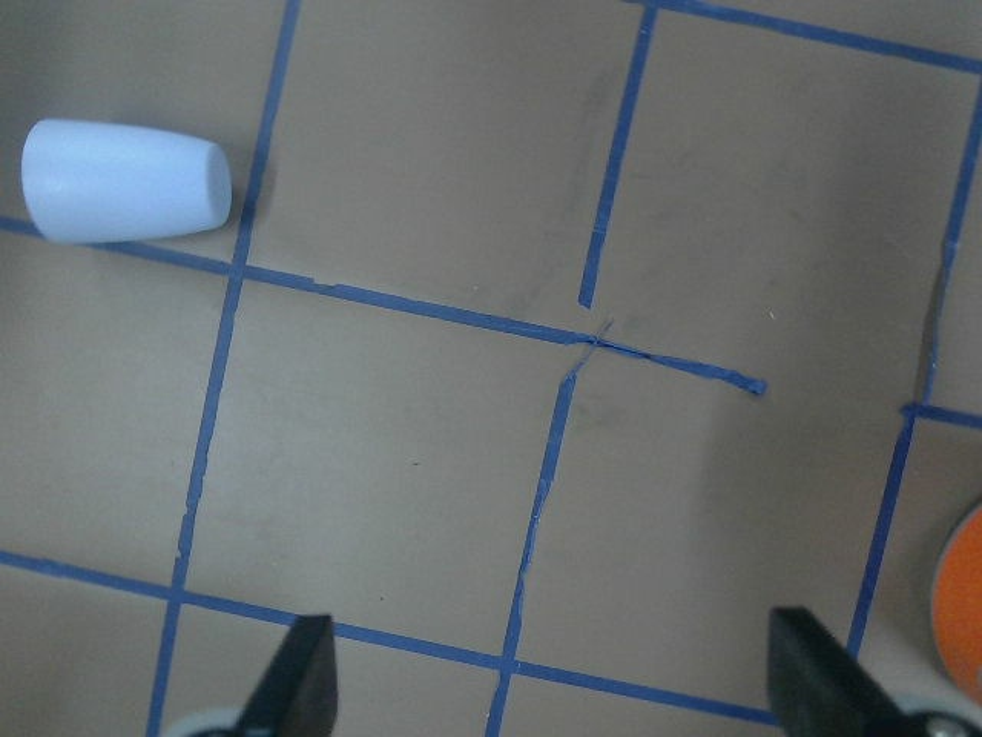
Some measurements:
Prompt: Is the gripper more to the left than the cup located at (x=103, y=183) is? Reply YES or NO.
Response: NO

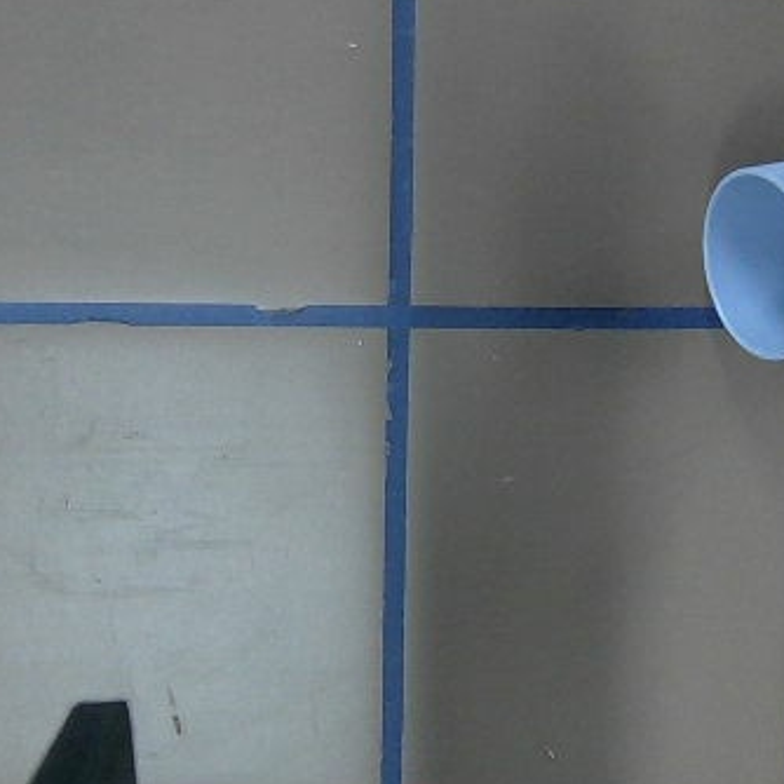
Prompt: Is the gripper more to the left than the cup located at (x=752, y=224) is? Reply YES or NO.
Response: YES

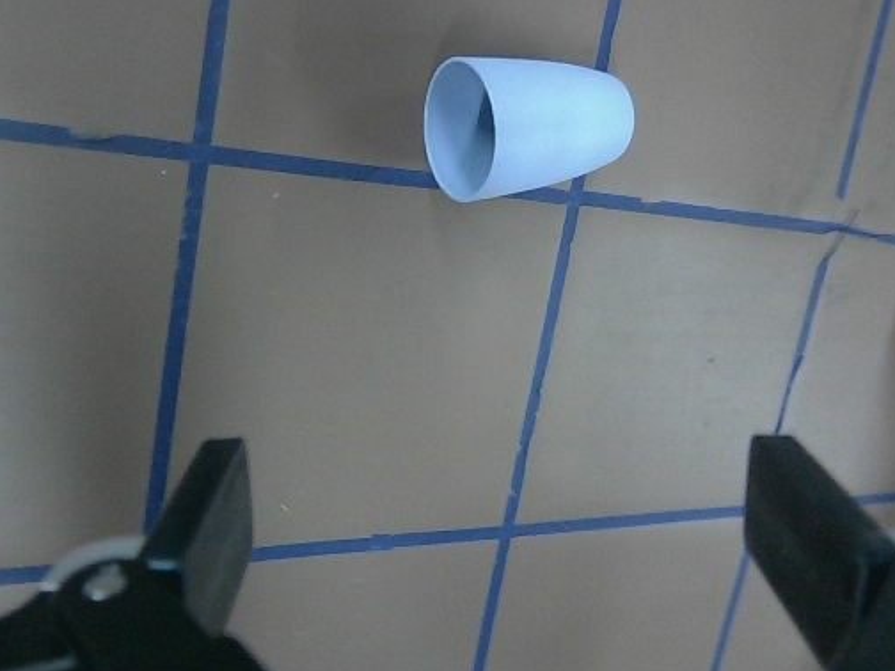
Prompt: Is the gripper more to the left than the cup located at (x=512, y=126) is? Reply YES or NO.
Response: YES

